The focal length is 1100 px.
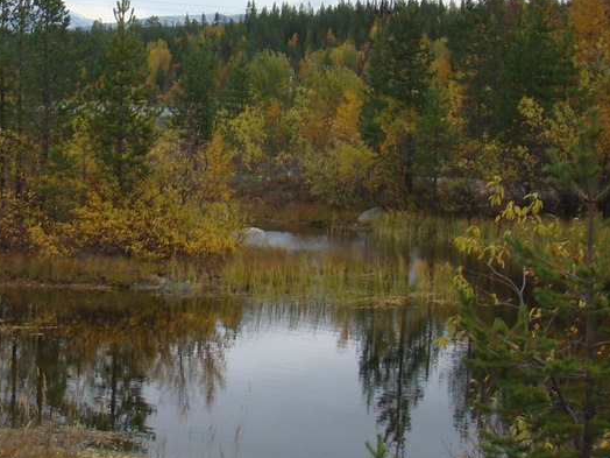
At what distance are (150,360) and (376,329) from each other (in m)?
7.37

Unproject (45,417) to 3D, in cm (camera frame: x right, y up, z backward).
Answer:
(-440, -321, -1845)

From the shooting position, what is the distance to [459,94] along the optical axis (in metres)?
64.8

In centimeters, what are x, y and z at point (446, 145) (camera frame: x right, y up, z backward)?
(721, 437, -5821)

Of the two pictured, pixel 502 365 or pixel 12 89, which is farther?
pixel 12 89

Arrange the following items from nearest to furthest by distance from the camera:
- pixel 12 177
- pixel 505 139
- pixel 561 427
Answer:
pixel 561 427
pixel 12 177
pixel 505 139

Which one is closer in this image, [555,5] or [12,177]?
[12,177]

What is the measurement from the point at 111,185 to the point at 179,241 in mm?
3109

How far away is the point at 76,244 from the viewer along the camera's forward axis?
37.0 metres

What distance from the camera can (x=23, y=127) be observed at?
128 feet

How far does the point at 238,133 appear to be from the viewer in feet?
238

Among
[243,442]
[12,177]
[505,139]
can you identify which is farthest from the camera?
[505,139]

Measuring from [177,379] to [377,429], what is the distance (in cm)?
487

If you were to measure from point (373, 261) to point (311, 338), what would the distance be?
1401cm

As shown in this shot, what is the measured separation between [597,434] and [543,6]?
52175 millimetres

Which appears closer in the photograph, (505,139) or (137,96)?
(137,96)

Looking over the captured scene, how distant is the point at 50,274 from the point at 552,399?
27.7m

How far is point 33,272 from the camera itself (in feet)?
113

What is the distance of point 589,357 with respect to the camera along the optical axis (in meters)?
8.60

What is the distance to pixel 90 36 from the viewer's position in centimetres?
4228

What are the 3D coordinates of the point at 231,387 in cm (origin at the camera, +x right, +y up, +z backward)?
(-148, -312, -2186)

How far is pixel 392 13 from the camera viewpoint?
221 feet

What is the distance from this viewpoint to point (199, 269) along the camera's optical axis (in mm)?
36437
